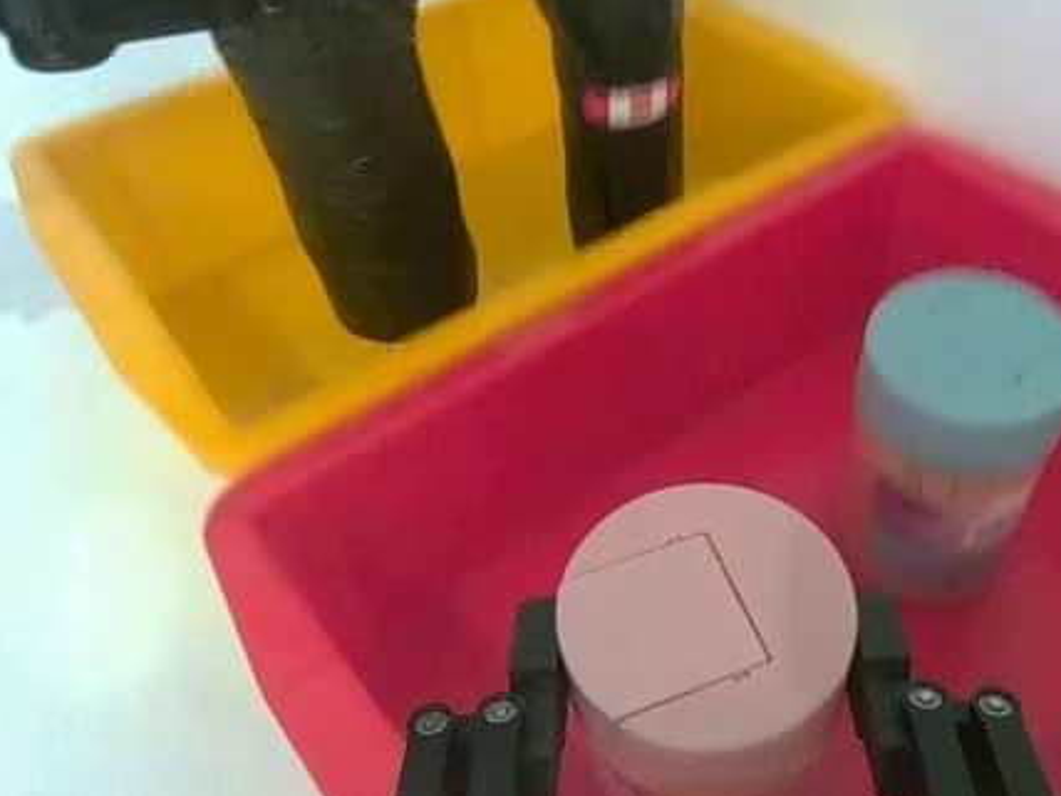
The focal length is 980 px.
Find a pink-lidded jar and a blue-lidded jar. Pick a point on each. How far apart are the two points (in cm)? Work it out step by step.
Pink-lidded jar: pixel (705, 618), depth ≈ 15.2 cm
Blue-lidded jar: pixel (970, 375), depth ≈ 21.3 cm
Difference in the image plane ≈ 7.3 cm
Depth difference = 21.3 − 15.2 = 6.1 cm
Distance = √(difference in the image plane² + depth difference²) = √(7.3² + 6.1²) = 9.5 cm
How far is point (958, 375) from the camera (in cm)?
21.3
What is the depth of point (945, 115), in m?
0.321
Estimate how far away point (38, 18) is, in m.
0.189
